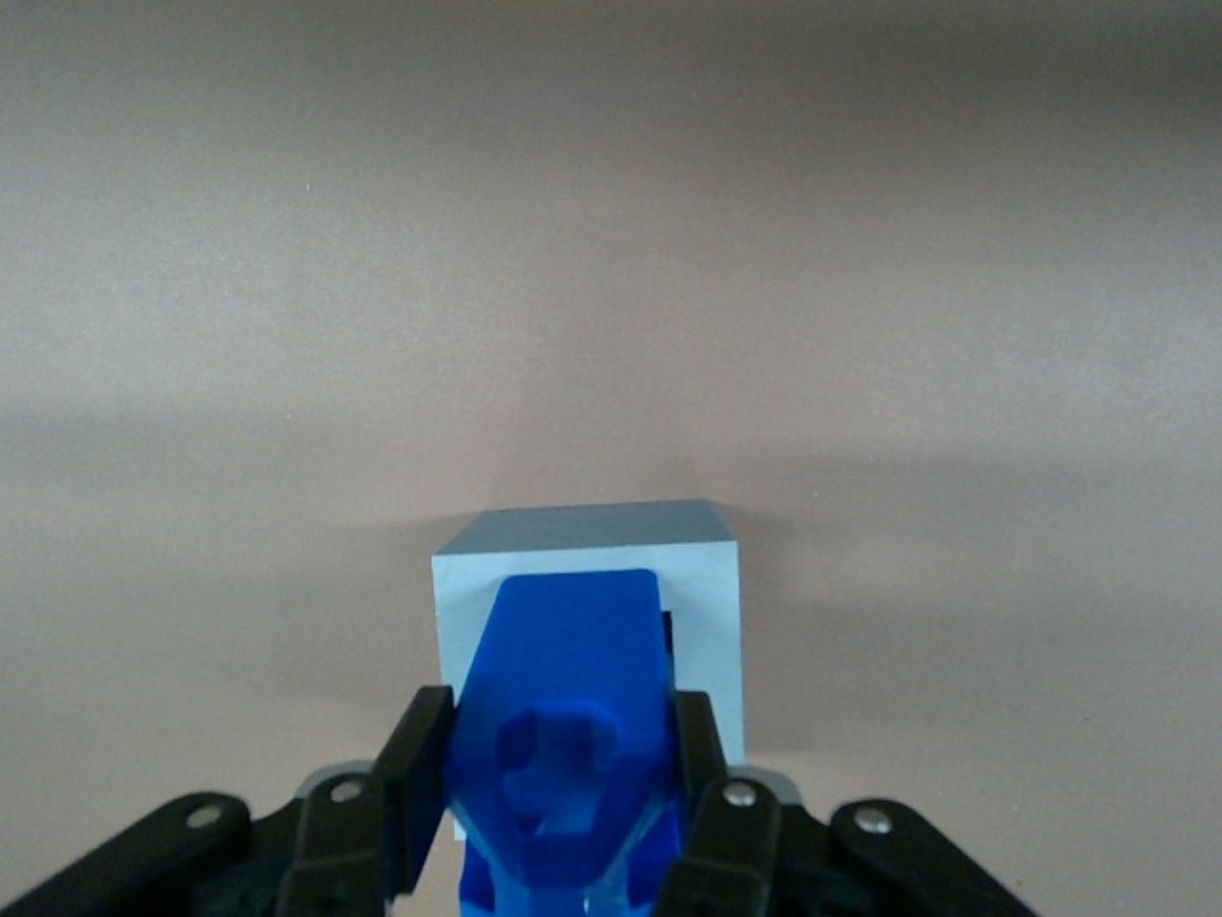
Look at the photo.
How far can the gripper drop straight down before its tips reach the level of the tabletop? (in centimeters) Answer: 14.2 centimetres
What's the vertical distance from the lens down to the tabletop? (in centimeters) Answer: 29.1 centimetres
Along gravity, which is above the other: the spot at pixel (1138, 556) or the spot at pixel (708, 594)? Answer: The spot at pixel (708, 594)
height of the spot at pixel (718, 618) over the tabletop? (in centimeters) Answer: 7.8 centimetres
